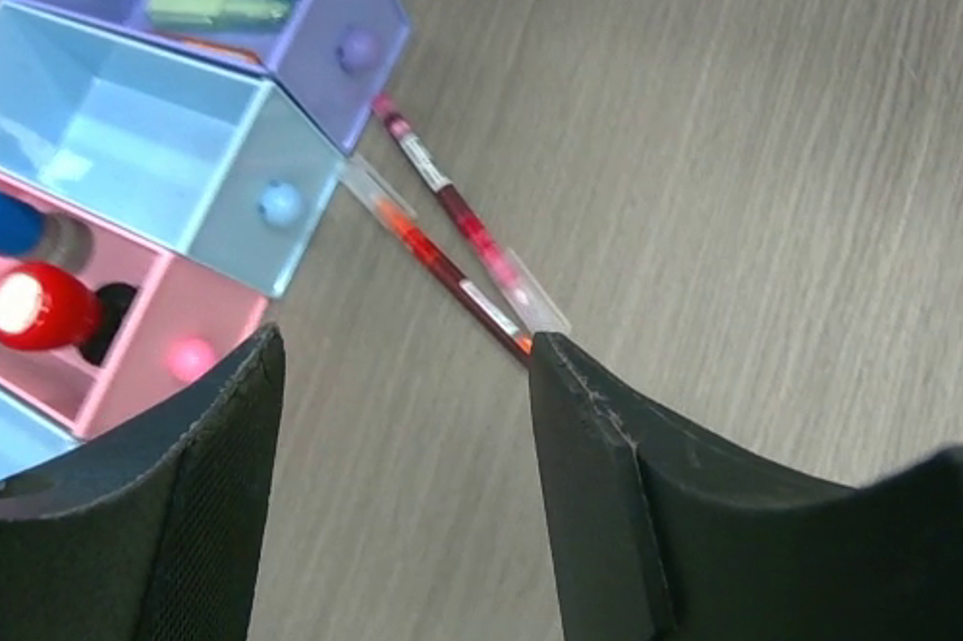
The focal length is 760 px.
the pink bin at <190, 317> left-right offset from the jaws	left: 3.6 inches
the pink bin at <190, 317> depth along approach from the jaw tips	3.6 inches
